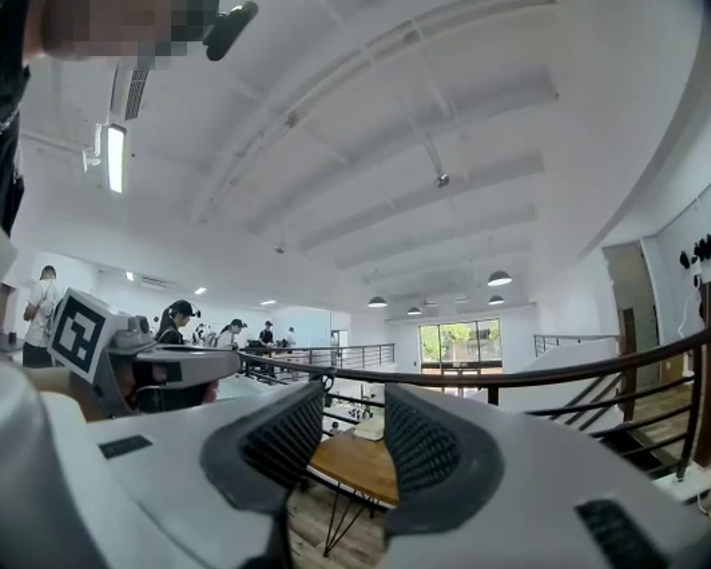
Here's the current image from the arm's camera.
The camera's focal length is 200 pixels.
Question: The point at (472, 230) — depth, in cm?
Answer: Approx. 414.9 cm

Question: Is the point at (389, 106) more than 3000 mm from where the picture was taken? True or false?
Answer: False

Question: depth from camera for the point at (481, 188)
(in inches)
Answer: Approx. 120.1 in

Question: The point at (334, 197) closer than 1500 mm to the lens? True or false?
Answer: False

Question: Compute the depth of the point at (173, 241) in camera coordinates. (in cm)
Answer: Approx. 320.0 cm

